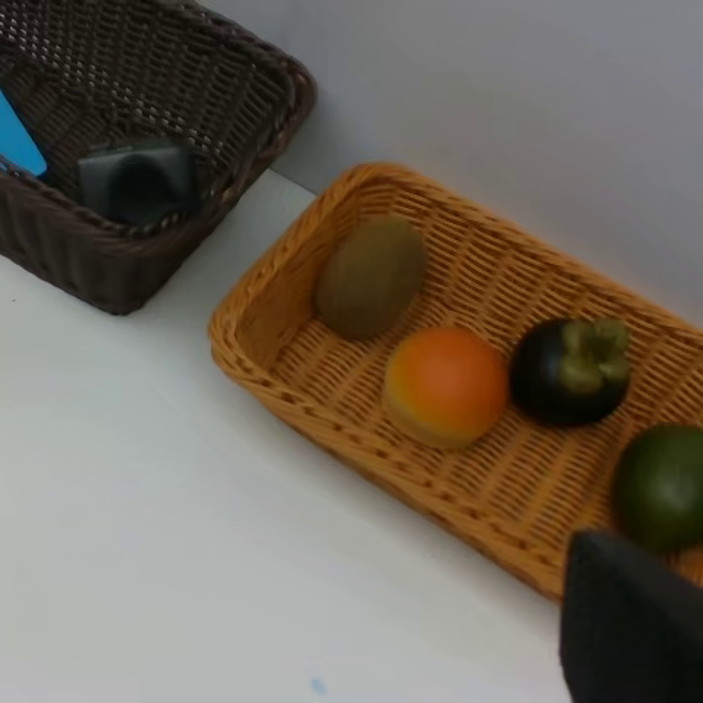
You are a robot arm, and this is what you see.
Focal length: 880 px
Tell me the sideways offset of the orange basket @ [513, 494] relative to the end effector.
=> 15.0 cm right.
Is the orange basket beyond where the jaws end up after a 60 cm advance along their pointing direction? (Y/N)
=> N.
